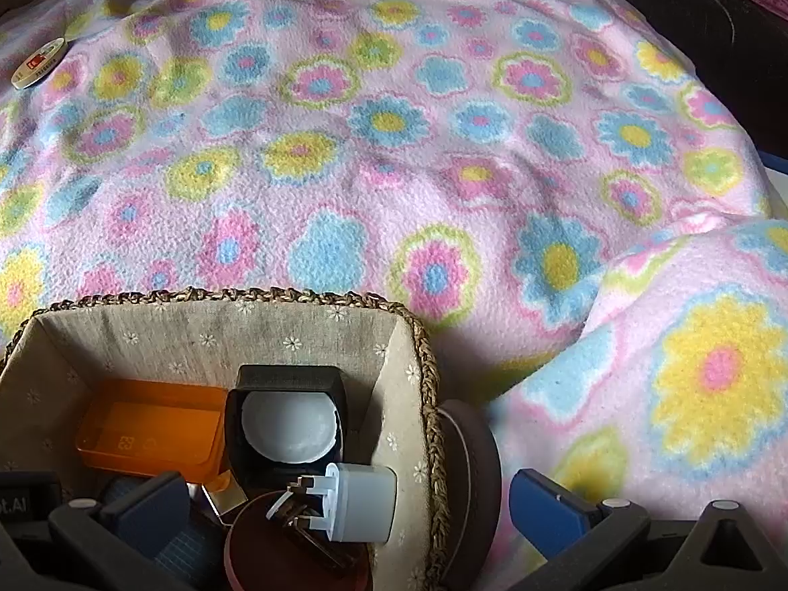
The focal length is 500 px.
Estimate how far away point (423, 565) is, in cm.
18.0
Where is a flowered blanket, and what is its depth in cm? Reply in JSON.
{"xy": [341, 131], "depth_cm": 33.4}
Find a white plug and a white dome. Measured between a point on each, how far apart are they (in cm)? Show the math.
White plug: pixel (361, 503), depth ≈ 22.3 cm
White dome: pixel (290, 422), depth ≈ 27.2 cm
Gap across the image ≈ 4.9 cm
Depth gap = 27.2 - 22.3 = 4.9 cm
Total distance = √(gap across the image² + depth gap²) = √(4.9² + 4.9²) = 6.9 cm
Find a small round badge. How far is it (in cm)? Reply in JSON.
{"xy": [39, 65], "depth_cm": 38.1}
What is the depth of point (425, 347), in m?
0.224
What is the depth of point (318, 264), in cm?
27.2
